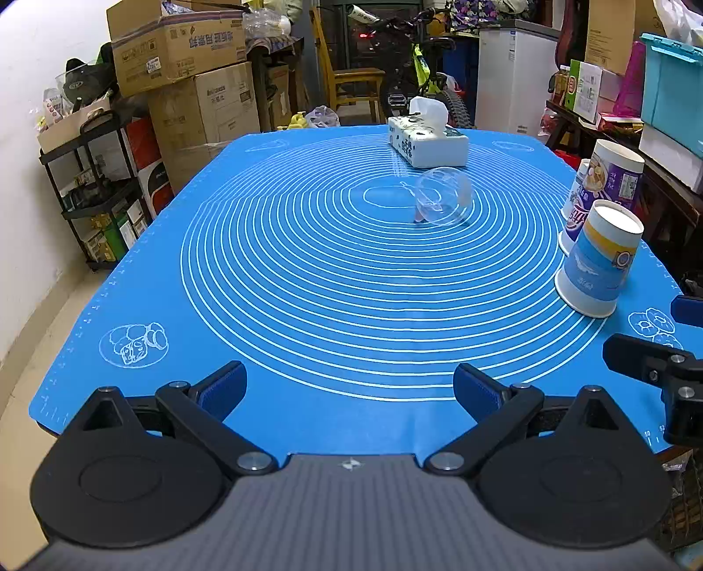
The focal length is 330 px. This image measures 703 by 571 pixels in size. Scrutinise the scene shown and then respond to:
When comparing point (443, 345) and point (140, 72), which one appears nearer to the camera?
point (443, 345)

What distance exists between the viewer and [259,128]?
4.285 feet

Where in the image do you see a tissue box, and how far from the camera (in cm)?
(429, 143), 43.8 cm

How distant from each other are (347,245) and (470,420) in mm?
205

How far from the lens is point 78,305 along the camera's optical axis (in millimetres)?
954

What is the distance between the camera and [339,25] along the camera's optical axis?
2257mm

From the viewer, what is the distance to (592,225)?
211 millimetres

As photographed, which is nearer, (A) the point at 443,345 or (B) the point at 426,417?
(B) the point at 426,417

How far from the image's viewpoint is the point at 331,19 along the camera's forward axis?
2.071 meters

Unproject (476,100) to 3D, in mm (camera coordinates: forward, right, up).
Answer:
(1787, 801, 1220)

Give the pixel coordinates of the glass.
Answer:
(443, 196)

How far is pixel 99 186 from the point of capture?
80.5 cm

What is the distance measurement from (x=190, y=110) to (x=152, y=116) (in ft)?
0.594

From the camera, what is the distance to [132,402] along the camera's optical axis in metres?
0.081

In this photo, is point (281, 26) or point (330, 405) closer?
point (330, 405)

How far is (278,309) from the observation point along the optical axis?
267mm

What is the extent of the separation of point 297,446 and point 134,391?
14.0 centimetres

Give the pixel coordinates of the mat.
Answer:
(145, 272)

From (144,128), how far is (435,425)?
1303 mm

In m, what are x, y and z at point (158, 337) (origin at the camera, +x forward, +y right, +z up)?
(0.247, -0.168, -0.043)
